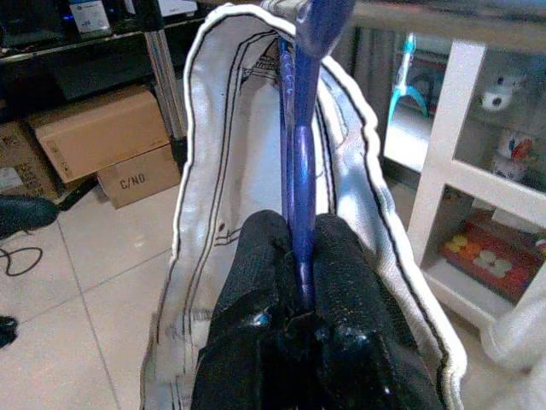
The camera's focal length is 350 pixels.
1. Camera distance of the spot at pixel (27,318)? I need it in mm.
It's about 1038 millimetres away.
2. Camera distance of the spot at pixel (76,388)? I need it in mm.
It's about 857 millimetres away.
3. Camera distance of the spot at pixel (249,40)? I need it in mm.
It's about 141 millimetres away.
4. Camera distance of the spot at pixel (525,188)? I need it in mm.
It's about 621 millimetres away.
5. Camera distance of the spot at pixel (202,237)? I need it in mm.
It's about 184 millimetres away.
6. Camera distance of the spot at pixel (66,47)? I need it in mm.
It's about 1081 millimetres away.
